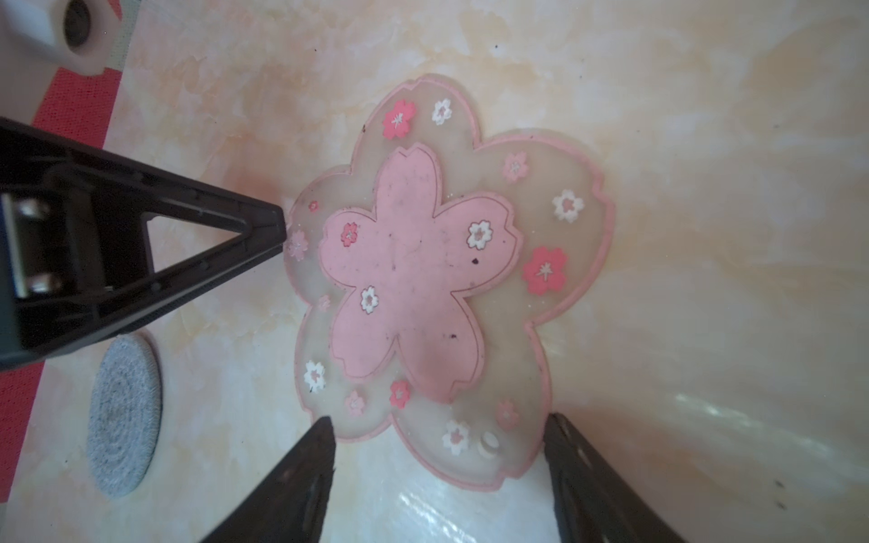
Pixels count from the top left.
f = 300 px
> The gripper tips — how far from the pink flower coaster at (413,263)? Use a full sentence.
From the end effector fingertips to the pink flower coaster at (413,263) it is 62 millimetres.
